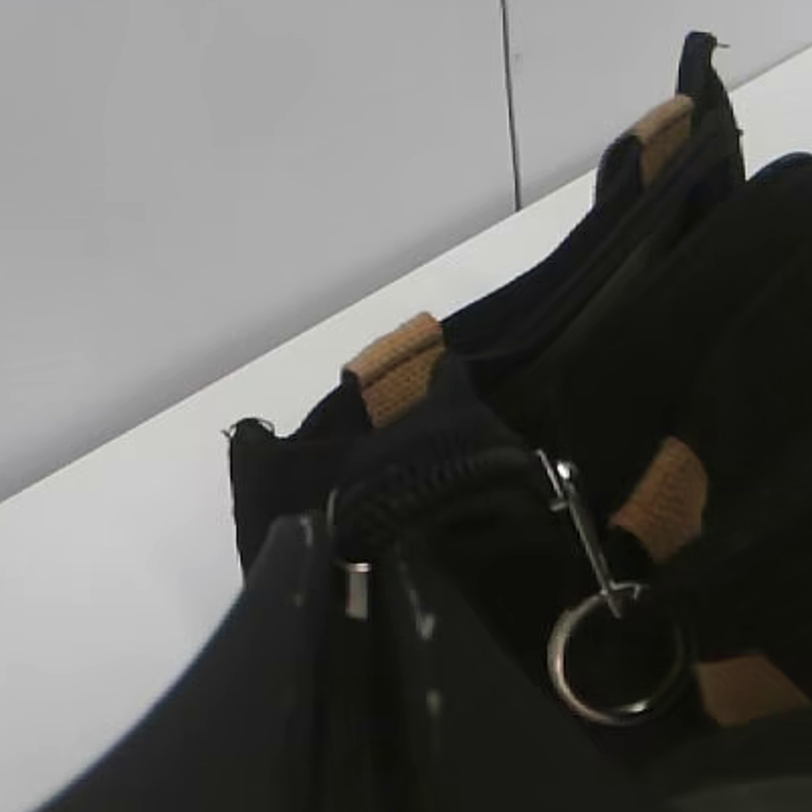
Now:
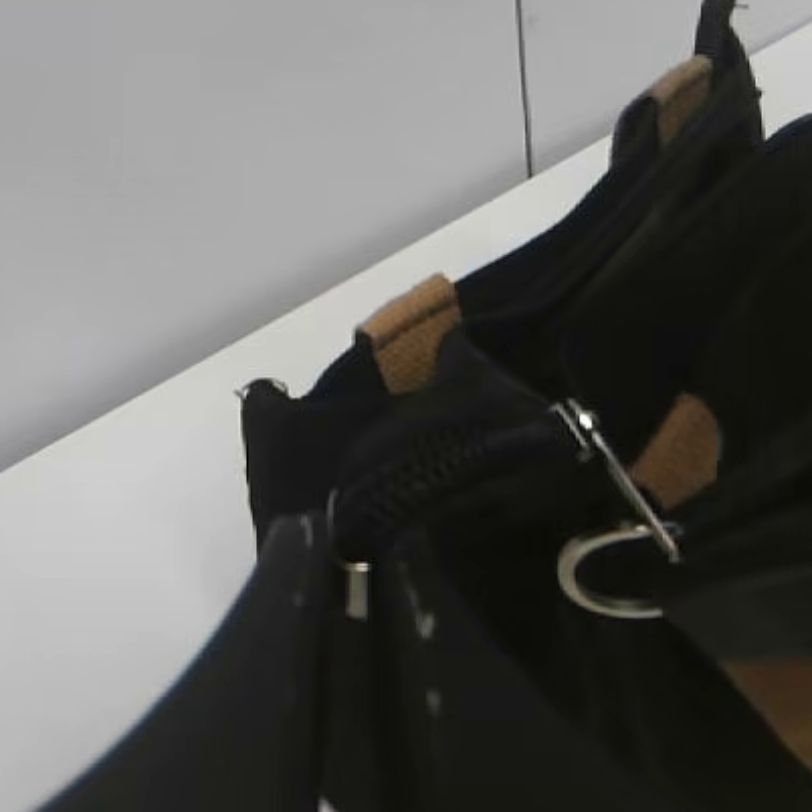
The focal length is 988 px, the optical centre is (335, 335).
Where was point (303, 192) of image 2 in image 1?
[293, 226]
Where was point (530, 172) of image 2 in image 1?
[518, 204]
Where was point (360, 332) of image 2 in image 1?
[347, 371]
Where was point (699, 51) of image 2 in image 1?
[681, 90]
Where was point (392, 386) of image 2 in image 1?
[379, 423]
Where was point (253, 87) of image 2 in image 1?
[243, 123]
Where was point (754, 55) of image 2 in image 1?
[738, 88]
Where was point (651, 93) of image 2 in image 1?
[634, 132]
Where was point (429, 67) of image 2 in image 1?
[417, 102]
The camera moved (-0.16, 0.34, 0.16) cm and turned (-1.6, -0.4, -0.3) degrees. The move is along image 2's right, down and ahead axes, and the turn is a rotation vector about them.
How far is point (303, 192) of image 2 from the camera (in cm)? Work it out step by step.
Match in image 1: (293, 226)
Lens distortion: small
With the camera's turn undone = (293, 226) rotated by (1.6, 0.4, 0.3) degrees = (300, 198)
Disparity in y = 198 - 192 = 6 px, too small to triangulate
Depth ~ 63.5 cm
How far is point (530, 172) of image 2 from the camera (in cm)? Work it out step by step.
Match in image 1: (518, 204)
Lens distortion: small
With the camera's turn undone = (518, 204) rotated by (1.6, 0.4, 0.3) degrees = (527, 177)
Disparity in y = 177 - 172 = 5 px, too small to triangulate
Depth ~ 76.4 cm
